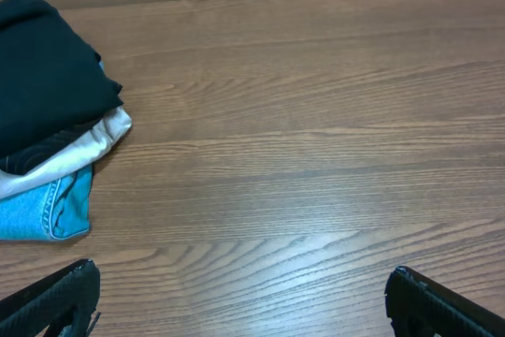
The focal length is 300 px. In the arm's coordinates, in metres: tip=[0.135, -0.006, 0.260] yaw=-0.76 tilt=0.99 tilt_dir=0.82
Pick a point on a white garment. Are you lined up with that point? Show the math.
White garment: at (56, 164)
Going straight down, the gripper lands at: (245, 328)
Error right in the image ~ -0.242 m
Error up in the image ~ 0.182 m
Image right, in the arm's axes = (cos(yaw), sin(yaw)) = (cos(-0.76), sin(-0.76)) = (0.725, -0.689)
Image up, in the arm's axes = (-sin(yaw), cos(yaw)) = (0.689, 0.725)
Move = error right * image right + error up * image up = -0.242 * (0.725, -0.689) + 0.182 * (0.689, 0.725) = (-0.050, 0.299) m
New position = tip + move = (0.135, -0.006) + (-0.050, 0.299) = (0.085, 0.293) m
Length of the move = sqrt((-0.050)**2 + 0.299**2) = 0.303 m
Lined up (within 0.02 m)? 0.303 >= 0.02, so no
